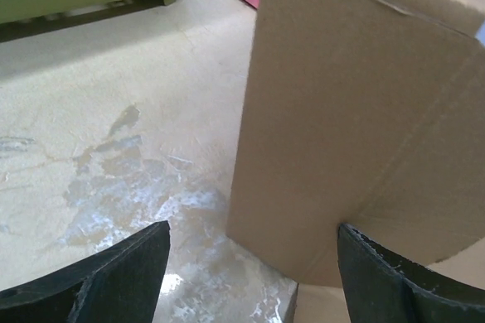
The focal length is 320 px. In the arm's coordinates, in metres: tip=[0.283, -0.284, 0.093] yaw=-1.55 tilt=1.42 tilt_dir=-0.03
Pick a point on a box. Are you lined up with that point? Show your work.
Box: pixel (385, 119)
Where the gripper would land if lowered vertically: (222, 278)
Error right in the picture: about 0.025 m
Error up in the picture: about 0.012 m
Picture right, in the arm's axes = (cos(yaw), sin(yaw)) = (cos(-1.55), sin(-1.55)) = (0.021, -1.000)
Picture up, in the arm's axes = (-sin(yaw), cos(yaw)) = (1.000, 0.021)
Move = error right * picture right + error up * picture up = 0.025 * (0.021, -1.000) + 0.012 * (1.000, 0.021) = (0.013, -0.025) m
Target = tip + move = (0.283, -0.284) + (0.013, -0.025) = (0.296, -0.309) m
Length of the move = sqrt(0.013^2 + (-0.025)^2) = 0.028 m
Lined up (within 0.02 m)? 0.028 >= 0.02, so no
